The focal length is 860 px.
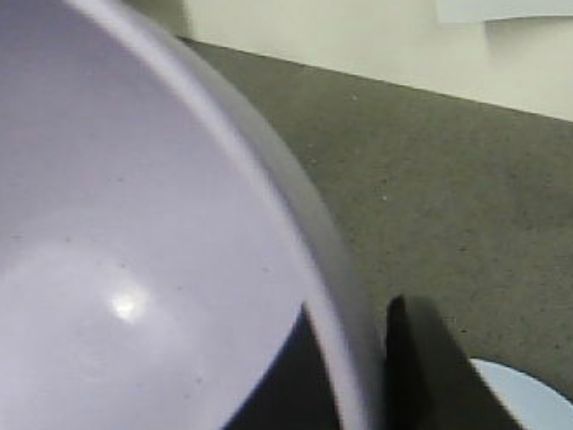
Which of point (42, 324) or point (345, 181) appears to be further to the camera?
point (345, 181)

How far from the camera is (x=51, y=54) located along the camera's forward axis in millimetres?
137

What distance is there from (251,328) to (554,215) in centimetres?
55.6

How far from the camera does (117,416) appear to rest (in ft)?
0.544

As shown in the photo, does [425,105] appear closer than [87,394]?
No

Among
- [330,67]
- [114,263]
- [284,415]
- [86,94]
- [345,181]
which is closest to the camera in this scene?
[284,415]

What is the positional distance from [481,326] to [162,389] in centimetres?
46.5

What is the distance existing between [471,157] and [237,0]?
36.3cm

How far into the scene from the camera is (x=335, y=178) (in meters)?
0.775

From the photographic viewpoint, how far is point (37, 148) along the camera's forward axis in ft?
0.506

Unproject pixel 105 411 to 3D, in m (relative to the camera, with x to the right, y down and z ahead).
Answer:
(-0.033, 0.036, 0.166)

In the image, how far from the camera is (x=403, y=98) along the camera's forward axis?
84.7cm

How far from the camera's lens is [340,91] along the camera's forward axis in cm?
88.6

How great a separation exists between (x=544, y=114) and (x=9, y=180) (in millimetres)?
671

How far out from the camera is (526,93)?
0.761 meters

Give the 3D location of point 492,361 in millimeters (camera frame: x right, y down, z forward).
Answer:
(138, 98, 573)

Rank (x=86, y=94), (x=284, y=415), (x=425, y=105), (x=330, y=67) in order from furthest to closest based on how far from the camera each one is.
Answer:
(x=330, y=67) → (x=425, y=105) → (x=86, y=94) → (x=284, y=415)

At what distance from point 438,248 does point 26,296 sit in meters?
0.528

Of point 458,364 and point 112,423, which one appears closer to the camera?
point 458,364

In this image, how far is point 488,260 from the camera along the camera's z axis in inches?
25.37

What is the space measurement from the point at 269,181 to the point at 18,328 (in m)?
0.093

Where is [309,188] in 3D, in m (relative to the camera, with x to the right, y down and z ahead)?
(0.003, -0.003, 0.105)

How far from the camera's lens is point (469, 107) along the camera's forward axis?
0.804 m
